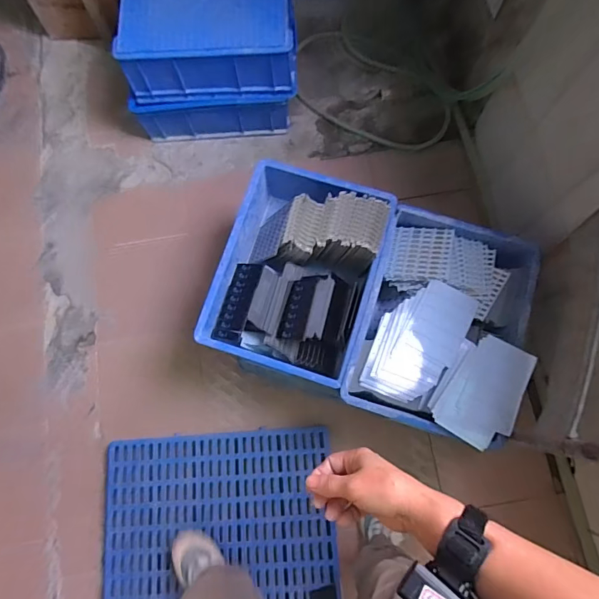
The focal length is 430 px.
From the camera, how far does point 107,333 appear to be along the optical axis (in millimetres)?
1326

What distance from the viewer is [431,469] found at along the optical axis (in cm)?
119.3

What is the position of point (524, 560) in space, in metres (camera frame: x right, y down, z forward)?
(0.183, 0.213, 0.352)

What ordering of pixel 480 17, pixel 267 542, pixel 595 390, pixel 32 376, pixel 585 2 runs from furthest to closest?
pixel 32 376 → pixel 480 17 → pixel 267 542 → pixel 595 390 → pixel 585 2

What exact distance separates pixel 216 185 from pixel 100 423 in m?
0.804

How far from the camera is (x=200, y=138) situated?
142.2 cm

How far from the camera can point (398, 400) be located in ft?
3.144

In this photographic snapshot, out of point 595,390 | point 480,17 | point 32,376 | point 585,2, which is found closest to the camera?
point 585,2

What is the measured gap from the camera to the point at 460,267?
99.9 cm

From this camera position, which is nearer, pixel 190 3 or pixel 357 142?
pixel 190 3

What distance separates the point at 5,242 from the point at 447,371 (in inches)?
57.38

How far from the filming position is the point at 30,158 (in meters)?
1.494

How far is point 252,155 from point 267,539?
3.767ft

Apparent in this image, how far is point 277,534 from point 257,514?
7.2cm

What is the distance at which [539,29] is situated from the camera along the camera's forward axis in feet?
3.061

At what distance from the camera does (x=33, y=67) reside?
5.092 ft

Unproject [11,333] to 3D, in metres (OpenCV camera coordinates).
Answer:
(-0.930, 0.109, 1.399)

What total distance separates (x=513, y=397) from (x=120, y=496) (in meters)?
1.009

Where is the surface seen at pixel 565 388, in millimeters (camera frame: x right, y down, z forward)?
(447, 149, 726)

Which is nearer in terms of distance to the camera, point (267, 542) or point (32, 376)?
point (267, 542)

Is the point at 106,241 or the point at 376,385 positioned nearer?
the point at 376,385

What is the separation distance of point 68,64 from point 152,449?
1.360 meters

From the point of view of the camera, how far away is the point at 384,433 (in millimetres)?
1235
